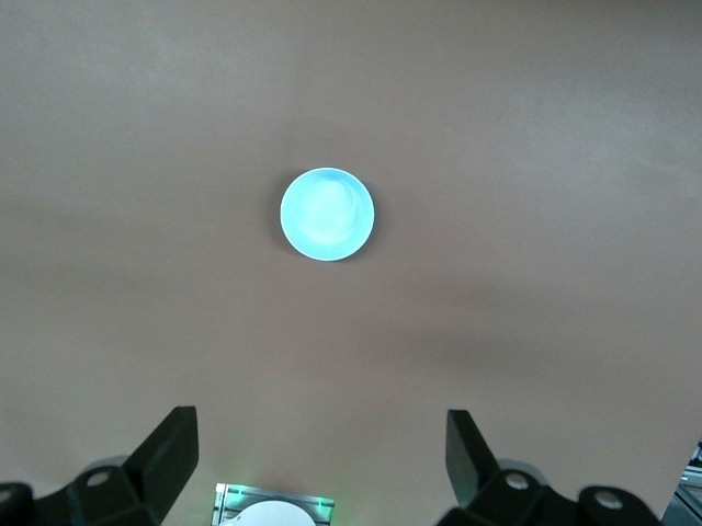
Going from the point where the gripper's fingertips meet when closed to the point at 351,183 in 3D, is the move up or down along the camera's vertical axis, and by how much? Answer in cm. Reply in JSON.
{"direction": "up", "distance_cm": 16.6}

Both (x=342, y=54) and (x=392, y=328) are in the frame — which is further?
(x=392, y=328)

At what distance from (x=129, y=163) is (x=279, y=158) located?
0.197 m

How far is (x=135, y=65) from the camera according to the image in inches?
20.85

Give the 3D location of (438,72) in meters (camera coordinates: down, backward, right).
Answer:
(-0.248, -0.545, 0.109)

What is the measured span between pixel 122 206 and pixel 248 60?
0.844 ft

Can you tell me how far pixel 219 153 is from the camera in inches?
22.04

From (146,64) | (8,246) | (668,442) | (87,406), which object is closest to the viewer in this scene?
(146,64)

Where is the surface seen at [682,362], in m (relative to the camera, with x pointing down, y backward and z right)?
(0.154, -0.661, 0.517)

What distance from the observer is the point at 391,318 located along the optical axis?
0.625 m

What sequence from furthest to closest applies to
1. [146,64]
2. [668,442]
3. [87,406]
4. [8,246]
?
[668,442], [87,406], [8,246], [146,64]

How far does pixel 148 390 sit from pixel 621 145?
0.768 metres

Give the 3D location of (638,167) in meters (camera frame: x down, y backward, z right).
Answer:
(-0.136, -0.584, 0.396)

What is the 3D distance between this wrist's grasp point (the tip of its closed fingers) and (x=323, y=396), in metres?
0.510

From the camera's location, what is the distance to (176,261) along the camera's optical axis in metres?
0.593

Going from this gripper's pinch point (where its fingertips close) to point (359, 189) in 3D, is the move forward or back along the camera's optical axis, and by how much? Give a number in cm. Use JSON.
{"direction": "forward", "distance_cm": 38.7}

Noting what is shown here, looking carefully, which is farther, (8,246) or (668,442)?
(668,442)

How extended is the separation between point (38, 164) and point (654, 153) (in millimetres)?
831

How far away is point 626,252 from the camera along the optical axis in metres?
0.614

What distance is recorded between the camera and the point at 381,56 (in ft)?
1.764

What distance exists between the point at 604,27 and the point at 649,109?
12.4 cm

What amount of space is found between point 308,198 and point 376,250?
0.118m

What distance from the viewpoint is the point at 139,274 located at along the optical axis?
0.595 m

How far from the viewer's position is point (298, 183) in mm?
548

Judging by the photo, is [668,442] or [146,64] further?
[668,442]

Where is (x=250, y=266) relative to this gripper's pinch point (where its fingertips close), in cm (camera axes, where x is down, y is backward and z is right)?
(-5.7, -43.5, -13.5)

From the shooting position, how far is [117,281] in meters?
0.596
